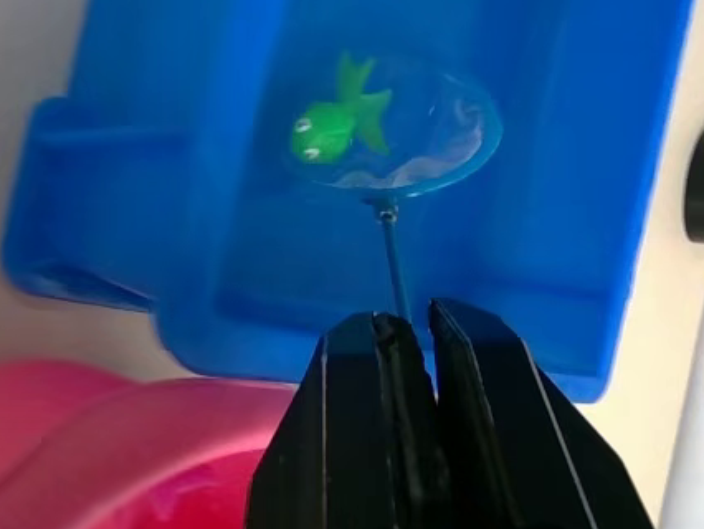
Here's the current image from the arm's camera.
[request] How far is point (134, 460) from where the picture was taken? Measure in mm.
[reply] The depth of point (134, 460) is 87 mm.
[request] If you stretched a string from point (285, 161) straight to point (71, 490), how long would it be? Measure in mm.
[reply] As the crow flies, point (285, 161) to point (71, 490) is 135 mm.
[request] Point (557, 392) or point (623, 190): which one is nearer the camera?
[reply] Out of point (557, 392) and point (623, 190), closest to the camera is point (557, 392).
